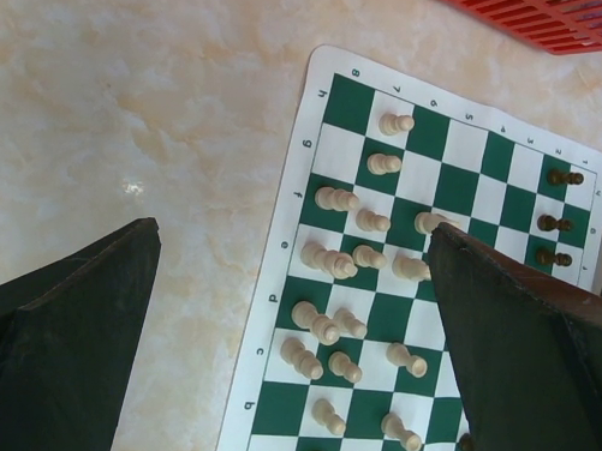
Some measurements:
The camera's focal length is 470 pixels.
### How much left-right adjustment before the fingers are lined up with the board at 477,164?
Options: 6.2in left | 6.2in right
6.2in right

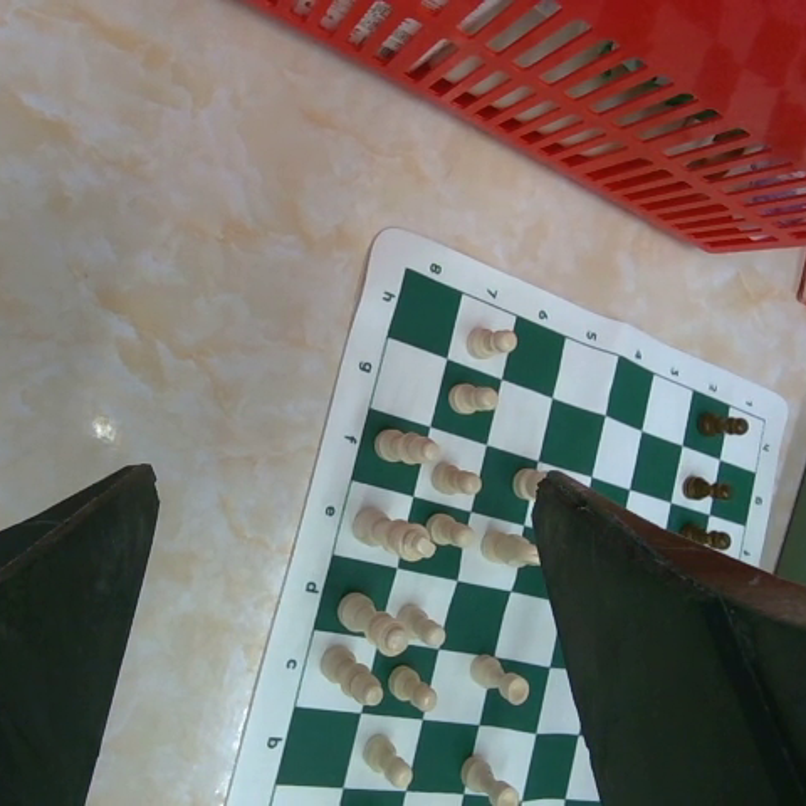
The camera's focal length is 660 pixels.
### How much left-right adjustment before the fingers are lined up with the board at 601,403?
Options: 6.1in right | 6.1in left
6.1in right

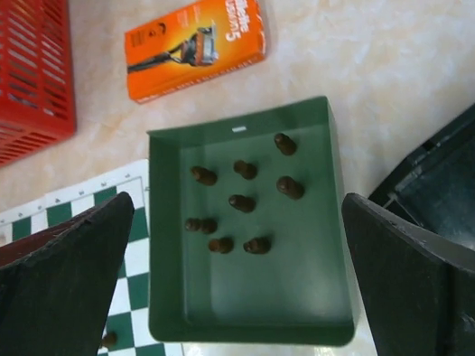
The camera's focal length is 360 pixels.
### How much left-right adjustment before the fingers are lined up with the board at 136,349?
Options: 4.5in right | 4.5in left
4.5in left

